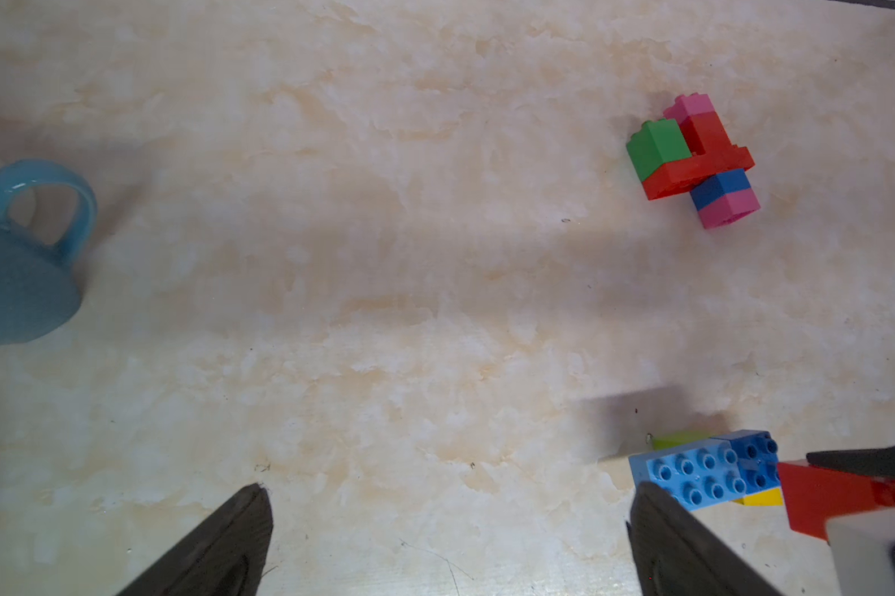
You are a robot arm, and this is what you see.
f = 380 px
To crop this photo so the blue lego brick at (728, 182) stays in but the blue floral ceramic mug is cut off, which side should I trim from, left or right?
left
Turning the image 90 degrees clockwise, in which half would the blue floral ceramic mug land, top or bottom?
top
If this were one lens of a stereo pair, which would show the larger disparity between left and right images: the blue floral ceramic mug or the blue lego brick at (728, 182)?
the blue floral ceramic mug
